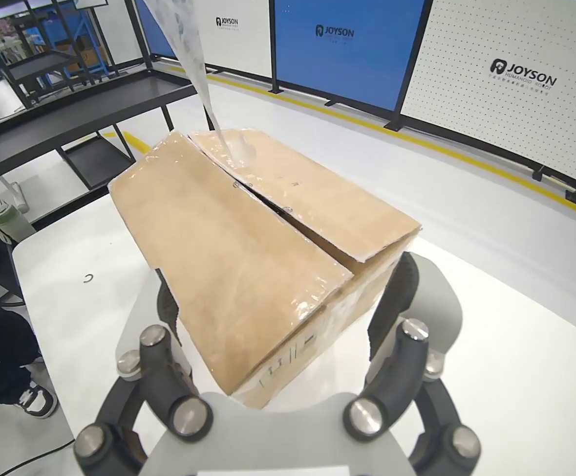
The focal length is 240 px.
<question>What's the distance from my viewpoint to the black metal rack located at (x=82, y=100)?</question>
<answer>Approx. 0.75 m</answer>
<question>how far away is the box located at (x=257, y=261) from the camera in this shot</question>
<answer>Approx. 0.18 m</answer>
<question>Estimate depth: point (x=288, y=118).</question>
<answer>Approx. 2.31 m</answer>
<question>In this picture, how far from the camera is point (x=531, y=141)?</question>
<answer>Approx. 1.58 m</answer>
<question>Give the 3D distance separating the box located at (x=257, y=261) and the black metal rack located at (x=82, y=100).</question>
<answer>Approx. 0.99 m</answer>
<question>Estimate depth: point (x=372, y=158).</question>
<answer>Approx. 1.80 m</answer>
